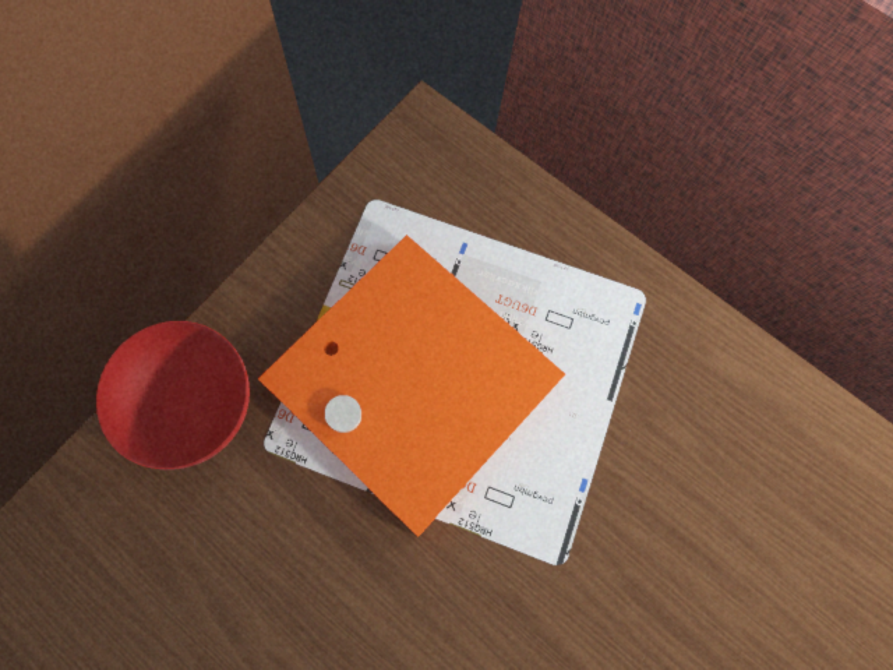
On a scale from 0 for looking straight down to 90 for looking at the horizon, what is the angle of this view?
16 degrees

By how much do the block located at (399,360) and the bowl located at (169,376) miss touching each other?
1.2 cm

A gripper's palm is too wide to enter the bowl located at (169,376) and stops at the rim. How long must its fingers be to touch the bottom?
6.0 cm

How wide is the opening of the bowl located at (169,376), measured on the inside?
13.9 cm

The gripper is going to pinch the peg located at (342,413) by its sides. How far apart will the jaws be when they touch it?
3.5 cm

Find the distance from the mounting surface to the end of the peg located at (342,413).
1.0 cm

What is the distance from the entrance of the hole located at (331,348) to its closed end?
1.9 cm

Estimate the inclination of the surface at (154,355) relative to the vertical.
38 degrees

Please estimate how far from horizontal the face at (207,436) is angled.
35 degrees

